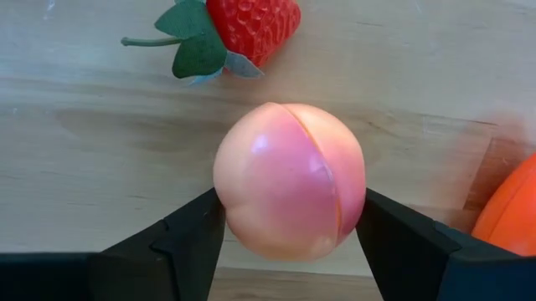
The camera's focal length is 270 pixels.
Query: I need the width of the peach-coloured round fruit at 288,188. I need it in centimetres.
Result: Approximately 4.9 cm.
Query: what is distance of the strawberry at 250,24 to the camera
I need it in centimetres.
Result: Approximately 7.3 cm.
